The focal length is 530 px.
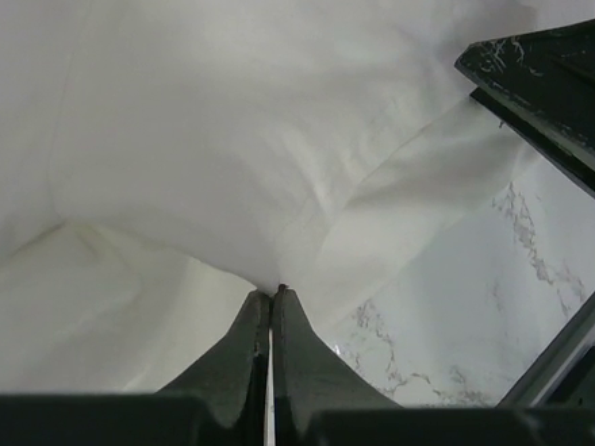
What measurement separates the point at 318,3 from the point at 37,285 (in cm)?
14.1

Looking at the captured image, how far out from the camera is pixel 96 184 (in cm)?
16.2

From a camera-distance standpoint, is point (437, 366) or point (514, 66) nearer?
point (514, 66)

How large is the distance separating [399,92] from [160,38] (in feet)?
0.350

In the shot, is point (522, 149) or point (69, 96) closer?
point (69, 96)

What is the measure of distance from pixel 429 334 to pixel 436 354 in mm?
14

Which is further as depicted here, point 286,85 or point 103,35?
point 286,85

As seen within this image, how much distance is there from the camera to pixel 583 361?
1.259 feet

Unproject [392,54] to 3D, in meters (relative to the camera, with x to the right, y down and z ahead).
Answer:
(0.040, -0.071, 0.228)

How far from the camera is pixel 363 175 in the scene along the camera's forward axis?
21.9cm

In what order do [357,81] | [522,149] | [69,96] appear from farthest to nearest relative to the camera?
[522,149] > [357,81] > [69,96]

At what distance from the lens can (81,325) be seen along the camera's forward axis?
0.533 feet

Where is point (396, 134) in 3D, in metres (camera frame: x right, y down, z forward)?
(0.042, -0.038, 0.229)

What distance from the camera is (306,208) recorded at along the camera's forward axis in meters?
0.200

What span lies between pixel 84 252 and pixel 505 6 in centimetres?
25.1

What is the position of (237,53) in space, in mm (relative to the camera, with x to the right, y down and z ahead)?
(-21, -59, 184)

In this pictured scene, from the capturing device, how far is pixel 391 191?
237 mm

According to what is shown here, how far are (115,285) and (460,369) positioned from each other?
0.208 meters

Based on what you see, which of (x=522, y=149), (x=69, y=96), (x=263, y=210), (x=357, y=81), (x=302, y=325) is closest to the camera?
(x=302, y=325)

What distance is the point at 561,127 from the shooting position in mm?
205

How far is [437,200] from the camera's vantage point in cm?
25.7

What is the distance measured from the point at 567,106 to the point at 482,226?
10.2cm

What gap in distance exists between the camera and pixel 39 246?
15.8 cm
